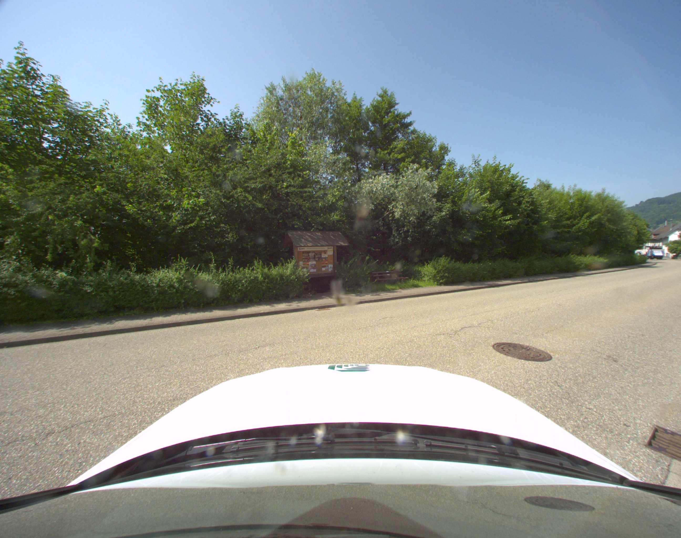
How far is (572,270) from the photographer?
2263 centimetres

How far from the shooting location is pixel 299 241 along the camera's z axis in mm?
10197

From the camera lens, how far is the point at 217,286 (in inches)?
305

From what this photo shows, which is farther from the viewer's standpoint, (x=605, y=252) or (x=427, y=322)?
(x=605, y=252)

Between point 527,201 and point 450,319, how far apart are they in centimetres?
1853

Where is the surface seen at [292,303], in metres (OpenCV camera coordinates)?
(-1.80, 1.18, 8.61)

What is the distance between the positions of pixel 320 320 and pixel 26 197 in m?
7.50

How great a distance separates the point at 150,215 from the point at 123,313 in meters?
3.13

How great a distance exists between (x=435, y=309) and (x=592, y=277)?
790 inches

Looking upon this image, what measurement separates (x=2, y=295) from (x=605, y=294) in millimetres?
18518

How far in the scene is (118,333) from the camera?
5.57 meters

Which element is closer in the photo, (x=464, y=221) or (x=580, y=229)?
(x=464, y=221)

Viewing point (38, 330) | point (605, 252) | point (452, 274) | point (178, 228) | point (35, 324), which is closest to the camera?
point (38, 330)

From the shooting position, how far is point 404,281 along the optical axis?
49.9ft

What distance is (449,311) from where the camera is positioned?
7.19 metres

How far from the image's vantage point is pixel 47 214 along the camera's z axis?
6.23 m

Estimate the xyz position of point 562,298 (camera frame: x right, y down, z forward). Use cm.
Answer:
(792, 110, 928)

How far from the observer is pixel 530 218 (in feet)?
63.9

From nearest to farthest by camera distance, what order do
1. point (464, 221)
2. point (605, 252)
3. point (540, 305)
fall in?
point (540, 305)
point (464, 221)
point (605, 252)

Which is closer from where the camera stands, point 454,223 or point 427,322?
point 427,322

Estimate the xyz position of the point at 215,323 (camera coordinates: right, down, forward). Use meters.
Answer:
(-3.20, 1.37, 6.30)

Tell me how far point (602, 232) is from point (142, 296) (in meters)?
45.3

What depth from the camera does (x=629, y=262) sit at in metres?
33.6
